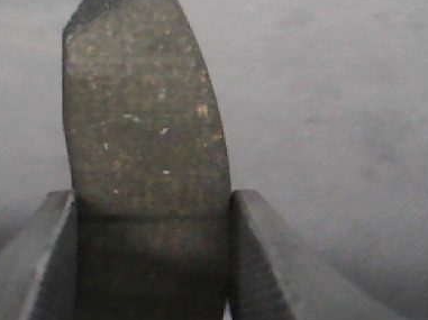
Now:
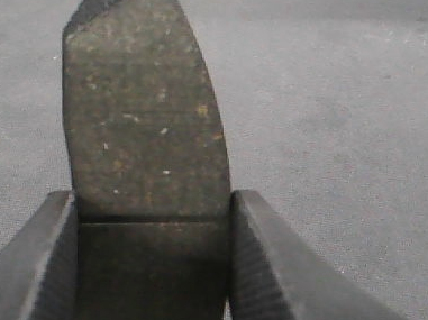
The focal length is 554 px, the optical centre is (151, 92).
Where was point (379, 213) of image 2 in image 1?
[331, 69]
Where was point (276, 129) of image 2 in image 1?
[260, 27]
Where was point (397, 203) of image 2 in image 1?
[344, 63]
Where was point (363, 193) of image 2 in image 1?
[321, 59]
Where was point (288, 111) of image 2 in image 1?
[268, 17]
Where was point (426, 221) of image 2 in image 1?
[363, 71]
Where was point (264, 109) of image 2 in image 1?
[250, 16]
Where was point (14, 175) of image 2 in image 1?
hidden
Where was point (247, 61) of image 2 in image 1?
out of view
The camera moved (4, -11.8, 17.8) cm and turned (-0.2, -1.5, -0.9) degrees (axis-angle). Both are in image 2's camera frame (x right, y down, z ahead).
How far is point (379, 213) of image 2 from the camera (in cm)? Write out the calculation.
Match in image 1: (331, 69)
Lens distortion: small
Without the rotation = (331, 69) rotated by (0.2, 1.5, 0.9) degrees = (348, 70)
Shift in y = 70 − 213 = -143 px
Pixels from centre = 70 − 92 = -22 px
Depth = (focal length × move down − pixels from centre × move ahead) / shift = (554 × (-11.8) − (-22) × 17.8) / (-143) = (-6537.2 − (-391.6)) / (-143) = -6145.6 / (-143) = 43.0 cm
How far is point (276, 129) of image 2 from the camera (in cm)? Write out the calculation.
Match in image 1: (260, 27)
Lens distortion: small
Without the rotation = (260, 27) rotated by (0.2, 1.5, 0.9) degrees = (276, 27)
Shift in y = 27 − 129 = -102 px
Pixels from centre = 27 − 92 = -65 px
Depth = (focal length × move down − pixels from centre × move ahead) / shift = (554 × (-11.8) − (-65) × 17.8) / (-102) = (-6537.2 − (-1157)) / (-102) = -5380.2 / (-102) = 52.7 cm
